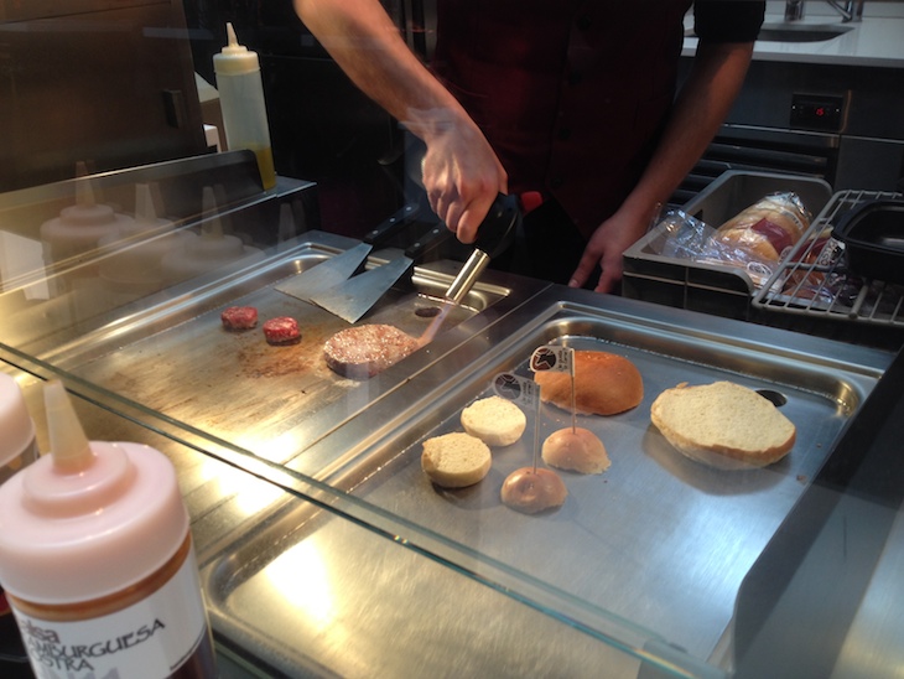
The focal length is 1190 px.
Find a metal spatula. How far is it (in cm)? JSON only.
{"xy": [346, 259], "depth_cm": 133.8}
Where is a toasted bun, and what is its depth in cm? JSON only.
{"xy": [723, 425], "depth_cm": 104.7}
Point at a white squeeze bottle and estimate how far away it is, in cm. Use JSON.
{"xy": [244, 104], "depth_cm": 131.1}
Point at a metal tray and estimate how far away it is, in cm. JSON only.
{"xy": [602, 529], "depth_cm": 95.1}
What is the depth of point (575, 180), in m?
1.449
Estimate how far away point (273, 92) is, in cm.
128.5
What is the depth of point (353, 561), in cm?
91.2
